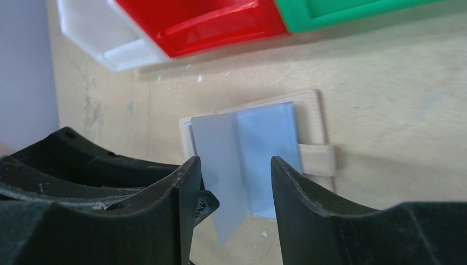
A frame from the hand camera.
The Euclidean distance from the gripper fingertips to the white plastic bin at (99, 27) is 23.9 cm.
